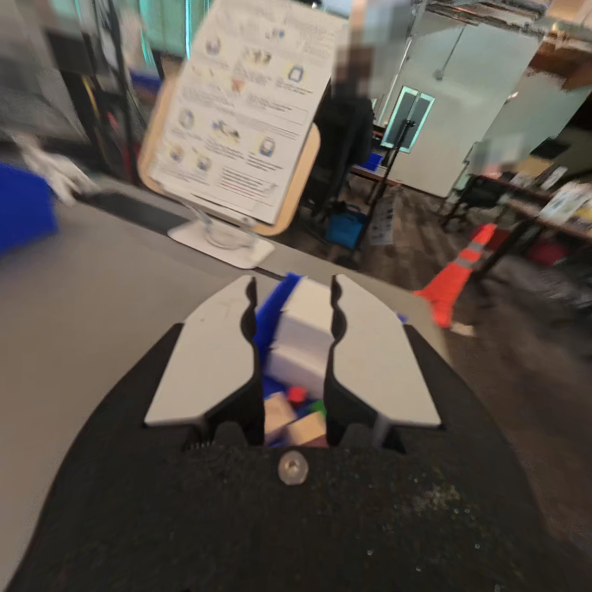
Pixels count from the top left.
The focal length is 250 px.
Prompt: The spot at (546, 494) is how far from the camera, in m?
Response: Roughly 1.02 metres.

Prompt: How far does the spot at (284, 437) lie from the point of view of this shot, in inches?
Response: Roughly 12 inches.

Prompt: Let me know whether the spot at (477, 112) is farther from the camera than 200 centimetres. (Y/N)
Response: Y.

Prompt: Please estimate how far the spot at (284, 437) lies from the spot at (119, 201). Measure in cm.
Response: Roughly 74 centimetres.

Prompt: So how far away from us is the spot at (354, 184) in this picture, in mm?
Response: Roughly 4546 millimetres.

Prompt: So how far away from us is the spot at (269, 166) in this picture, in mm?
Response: Roughly 485 millimetres.

